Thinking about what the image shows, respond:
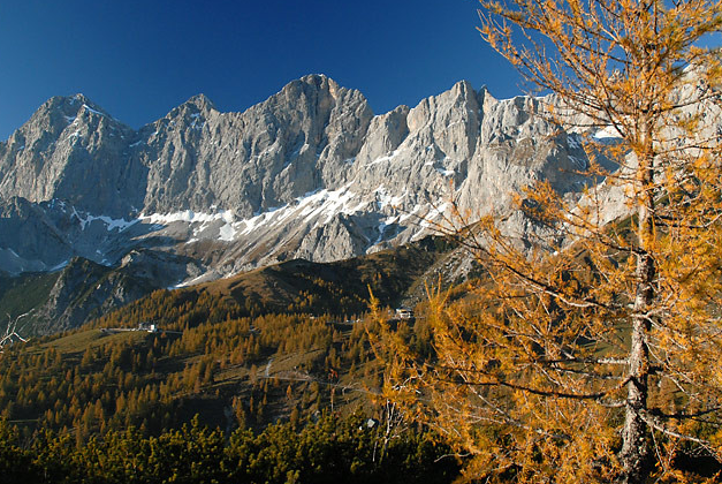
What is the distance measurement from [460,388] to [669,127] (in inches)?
148

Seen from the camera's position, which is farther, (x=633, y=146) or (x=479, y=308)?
(x=479, y=308)

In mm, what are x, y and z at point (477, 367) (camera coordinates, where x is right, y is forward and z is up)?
(1308, 4929, -1406)

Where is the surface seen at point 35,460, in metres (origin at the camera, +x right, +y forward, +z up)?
(-6.30, 8.43, -4.24)

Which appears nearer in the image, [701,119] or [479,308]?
[701,119]

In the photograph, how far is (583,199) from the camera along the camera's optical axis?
213 inches

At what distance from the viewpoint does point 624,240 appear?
5.22m

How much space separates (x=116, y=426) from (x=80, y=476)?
8168cm

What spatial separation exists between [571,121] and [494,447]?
4220 millimetres

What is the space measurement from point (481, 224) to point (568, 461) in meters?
2.74

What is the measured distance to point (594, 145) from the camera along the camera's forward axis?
5.49m

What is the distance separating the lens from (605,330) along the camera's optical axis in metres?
5.76

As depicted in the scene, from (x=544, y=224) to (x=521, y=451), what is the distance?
2.62 meters

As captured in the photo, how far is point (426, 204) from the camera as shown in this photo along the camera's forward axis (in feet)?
14.5

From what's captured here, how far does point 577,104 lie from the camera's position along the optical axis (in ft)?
18.0

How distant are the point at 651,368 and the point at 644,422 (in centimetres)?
62

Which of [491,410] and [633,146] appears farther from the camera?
[491,410]

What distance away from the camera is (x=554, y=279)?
5338 mm

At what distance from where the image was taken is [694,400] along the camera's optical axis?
5.10 m

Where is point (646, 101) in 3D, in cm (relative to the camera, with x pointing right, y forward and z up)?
(311, 495, 151)

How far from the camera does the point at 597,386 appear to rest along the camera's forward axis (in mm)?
6176
